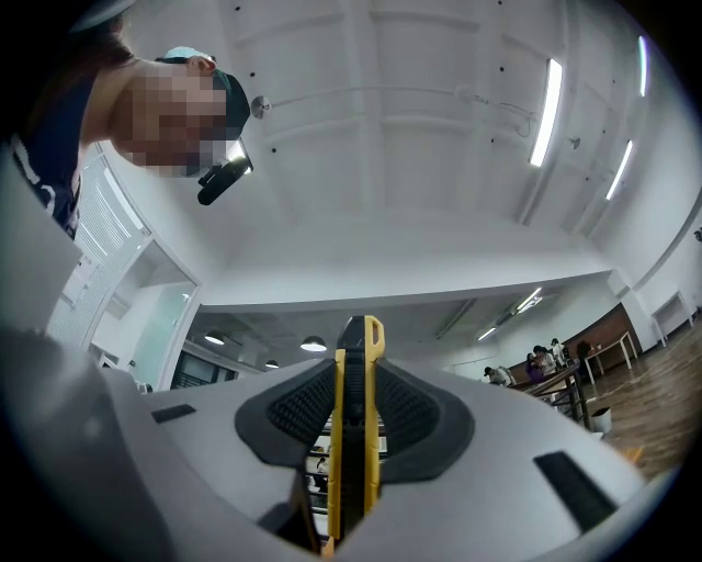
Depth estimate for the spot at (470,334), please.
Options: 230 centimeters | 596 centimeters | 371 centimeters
596 centimeters
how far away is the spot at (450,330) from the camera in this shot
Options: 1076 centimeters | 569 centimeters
569 centimeters
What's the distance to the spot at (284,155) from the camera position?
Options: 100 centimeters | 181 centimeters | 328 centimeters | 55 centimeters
181 centimeters
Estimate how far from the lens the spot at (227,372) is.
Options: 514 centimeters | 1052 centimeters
514 centimeters
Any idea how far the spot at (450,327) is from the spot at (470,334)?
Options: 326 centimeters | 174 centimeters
174 centimeters
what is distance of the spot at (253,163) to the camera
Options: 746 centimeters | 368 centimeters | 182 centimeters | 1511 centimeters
182 centimeters
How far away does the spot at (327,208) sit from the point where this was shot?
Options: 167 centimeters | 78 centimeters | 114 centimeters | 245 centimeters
245 centimeters
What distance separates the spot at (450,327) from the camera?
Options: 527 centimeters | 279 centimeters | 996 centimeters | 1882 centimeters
527 centimeters
